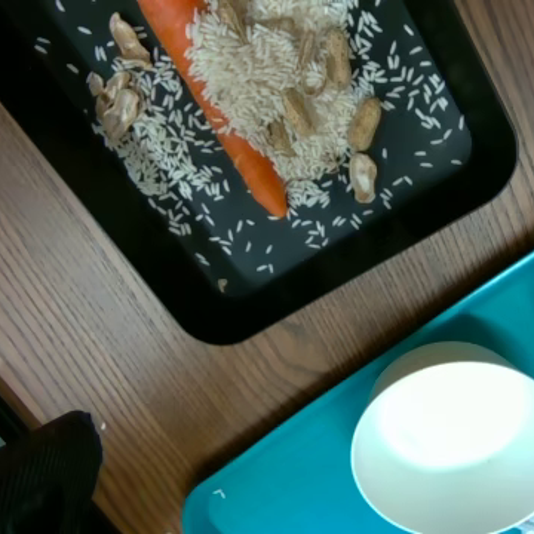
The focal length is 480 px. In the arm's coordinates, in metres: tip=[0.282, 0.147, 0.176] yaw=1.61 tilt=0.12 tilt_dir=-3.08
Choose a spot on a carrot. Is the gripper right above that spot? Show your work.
Carrot: at (254, 165)
Going straight down, the gripper lands at: (329, 220)
Error right in the picture: about -0.038 m
Error up in the picture: about 0.032 m
Picture right, in the arm's axes = (cos(yaw), sin(yaw)) = (cos(1.61), sin(1.61)) = (-0.039, 0.999)
Picture up, in the arm's axes = (-sin(yaw), cos(yaw)) = (-0.999, -0.039)
Move = error right * picture right + error up * picture up = -0.038 * (-0.039, 0.999) + 0.032 * (-0.999, -0.039) = (-0.030, -0.039) m
Target = tip + move = (0.282, 0.147) + (-0.030, -0.039) = (0.252, 0.108) m
Length of the move = sqrt((-0.030)^2 + (-0.039)^2) = 0.049 m
Lined up (within 0.02 m)? 0.049 >= 0.02, so no
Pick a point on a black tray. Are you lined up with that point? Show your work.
Black tray: at (39, 89)
Going straight down, the gripper lands at: (329, 220)
Error right in the picture: about -0.145 m
Error up in the picture: about 0.068 m
Picture right, in the arm's axes = (cos(yaw), sin(yaw)) = (cos(1.61), sin(1.61)) = (-0.039, 0.999)
Picture up, in the arm's axes = (-sin(yaw), cos(yaw)) = (-0.999, -0.039)
Move = error right * picture right + error up * picture up = -0.145 * (-0.039, 0.999) + 0.068 * (-0.999, -0.039) = (-0.062, -0.148) m
Target = tip + move = (0.282, 0.147) + (-0.062, -0.148) = (0.220, -0.001) m
Length of the move = sqrt((-0.062)^2 + (-0.148)^2) = 0.160 m
Lined up (within 0.02 m)? 0.160 >= 0.02, so no
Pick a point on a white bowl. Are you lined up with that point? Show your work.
White bowl: at (454, 445)
Going straight down, the gripper lands at: (329, 220)
Error right in the picture: about 0.081 m
Error up in the picture: about -0.147 m
Picture right, in the arm's axes = (cos(yaw), sin(yaw)) = (cos(1.61), sin(1.61)) = (-0.039, 0.999)
Picture up, in the arm's axes = (-sin(yaw), cos(yaw)) = (-0.999, -0.039)
Move = error right * picture right + error up * picture up = 0.081 * (-0.039, 0.999) + (-0.147) * (-0.999, -0.039) = (0.144, 0.087) m
Target = tip + move = (0.282, 0.147) + (0.144, 0.087) = (0.426, 0.234) m
Length of the move = sqrt(0.144^2 + 0.087^2) = 0.168 m
Lined up (within 0.02 m)? 0.168 >= 0.02, so no
